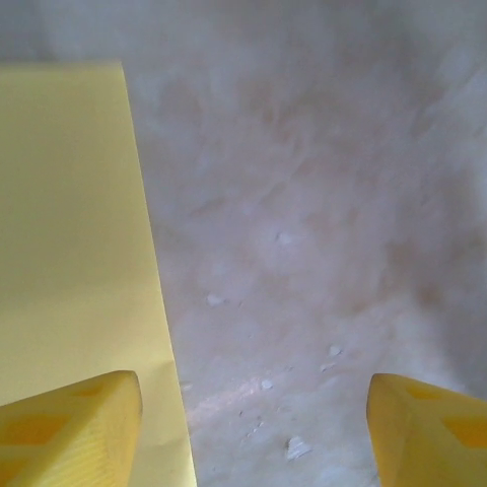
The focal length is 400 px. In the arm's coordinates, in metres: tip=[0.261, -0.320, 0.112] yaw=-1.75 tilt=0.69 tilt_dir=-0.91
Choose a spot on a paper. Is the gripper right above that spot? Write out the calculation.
Paper: pixel (49, 301)
Spot straight below the gripper: (146, 328)
Error right in the image ≈ -0.040 m
Error up in the image ≈ 0.013 m
Image right, in the arm's axes = (cos(yaw), sin(yaw)) = (cos(-1.75), sin(-1.75)) = (-0.178, -0.984)
Image up, in the arm's axes = (-sin(yaw), cos(yaw)) = (0.984, -0.178)
Move = error right · image right + error up · image up = -0.040 · (-0.178, -0.984) + 0.013 · (0.984, -0.178) = (0.020, 0.037) m
Goal = tip + move = (0.261, -0.320) + (0.020, 0.037) = (0.281, -0.283) m
Distance to move = √(0.020² + 0.037²) = 0.042 m
Lined up (within 0.02 m)? 0.042 ≥ 0.02, so no
